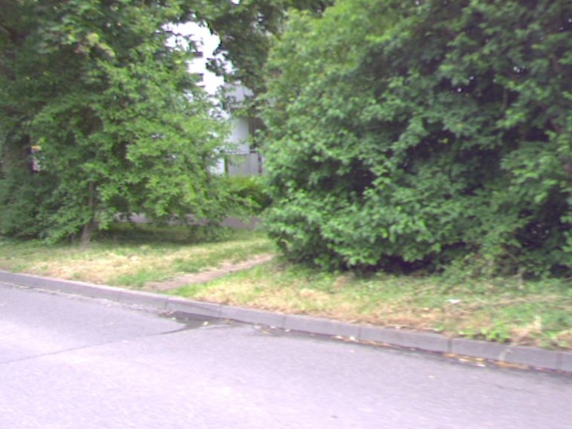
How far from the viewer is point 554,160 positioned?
7.59 metres

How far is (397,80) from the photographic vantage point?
8.46 metres

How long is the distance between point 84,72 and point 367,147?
562 centimetres

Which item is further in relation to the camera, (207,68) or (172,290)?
(207,68)

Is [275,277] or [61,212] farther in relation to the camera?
[61,212]

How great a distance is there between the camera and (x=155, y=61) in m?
13.2

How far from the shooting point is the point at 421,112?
817cm

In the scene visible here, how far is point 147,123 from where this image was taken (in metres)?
12.9

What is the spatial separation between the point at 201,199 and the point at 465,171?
18.0 ft

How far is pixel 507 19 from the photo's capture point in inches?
270

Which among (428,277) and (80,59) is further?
(80,59)

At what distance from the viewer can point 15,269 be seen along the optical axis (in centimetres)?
1306

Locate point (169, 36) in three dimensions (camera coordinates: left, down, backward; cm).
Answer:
(180, -278, -1325)

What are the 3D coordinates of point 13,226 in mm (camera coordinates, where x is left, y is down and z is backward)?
(4668, 155, -15534)

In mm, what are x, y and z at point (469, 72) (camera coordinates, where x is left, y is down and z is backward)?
(-1814, -1372, -7708)

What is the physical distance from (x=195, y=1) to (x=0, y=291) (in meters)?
5.12

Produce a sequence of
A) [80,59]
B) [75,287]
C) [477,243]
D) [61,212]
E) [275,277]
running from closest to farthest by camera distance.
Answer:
1. [477,243]
2. [275,277]
3. [75,287]
4. [80,59]
5. [61,212]

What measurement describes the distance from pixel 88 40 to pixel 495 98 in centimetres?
621

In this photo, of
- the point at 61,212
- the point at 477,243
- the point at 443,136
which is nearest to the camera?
the point at 477,243

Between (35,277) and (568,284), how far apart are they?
786 cm

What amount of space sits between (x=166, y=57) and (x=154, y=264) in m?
3.38

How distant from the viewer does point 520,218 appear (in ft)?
25.8

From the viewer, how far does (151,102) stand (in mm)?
12815
